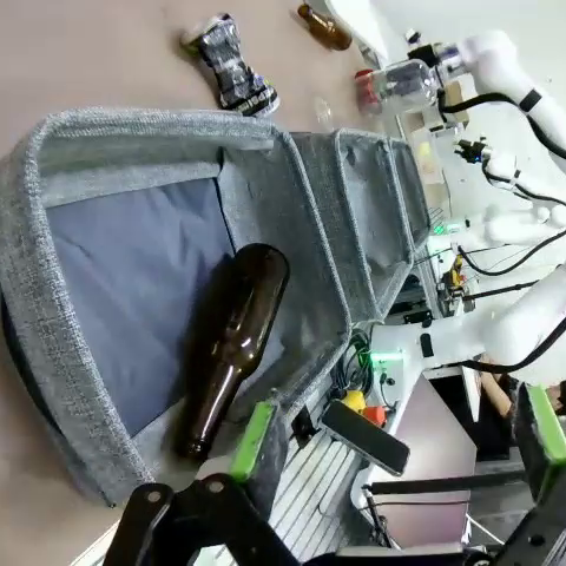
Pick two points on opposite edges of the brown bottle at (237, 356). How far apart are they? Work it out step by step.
Physical span ≈ 4.3 cm
Edge pixels: (209, 343), (257, 365)
Apparent span = √((257 - 209)² + (365 - 343)²) = 53 px
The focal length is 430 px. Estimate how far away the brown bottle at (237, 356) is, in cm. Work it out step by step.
Depth = focal length · physical span / apparent span = 430 · 4.3 / 53 = 34.9 cm
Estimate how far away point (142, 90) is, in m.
0.326
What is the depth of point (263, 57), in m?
0.545
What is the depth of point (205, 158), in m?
0.371
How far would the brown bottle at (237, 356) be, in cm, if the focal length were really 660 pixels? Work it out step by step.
Depth = focal length · physical span / apparent span = 660 · 4.3 / 53 = 53.5 cm
